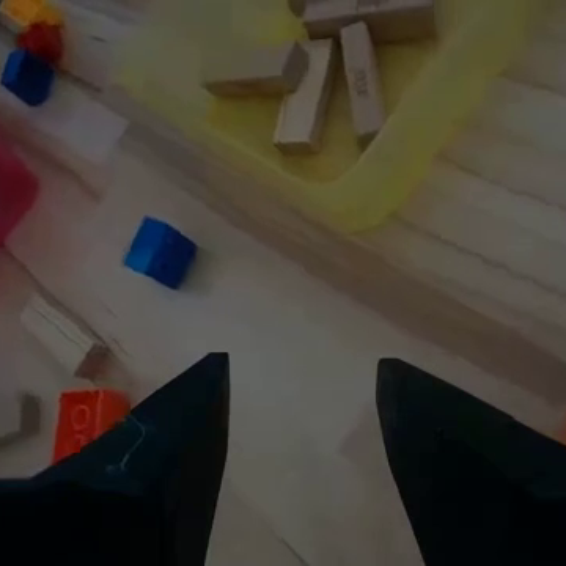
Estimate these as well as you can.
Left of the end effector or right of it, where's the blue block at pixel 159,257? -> left
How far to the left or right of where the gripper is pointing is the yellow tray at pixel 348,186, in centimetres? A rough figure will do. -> right: 3
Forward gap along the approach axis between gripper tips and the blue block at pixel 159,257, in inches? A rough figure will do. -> 7
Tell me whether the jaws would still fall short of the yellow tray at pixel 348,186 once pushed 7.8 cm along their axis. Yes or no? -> Yes
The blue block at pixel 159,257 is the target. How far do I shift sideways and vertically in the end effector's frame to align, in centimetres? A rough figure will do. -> left: 7 / down: 3
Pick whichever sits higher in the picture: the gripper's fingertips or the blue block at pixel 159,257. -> The blue block at pixel 159,257
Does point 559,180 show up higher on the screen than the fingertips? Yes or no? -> Yes
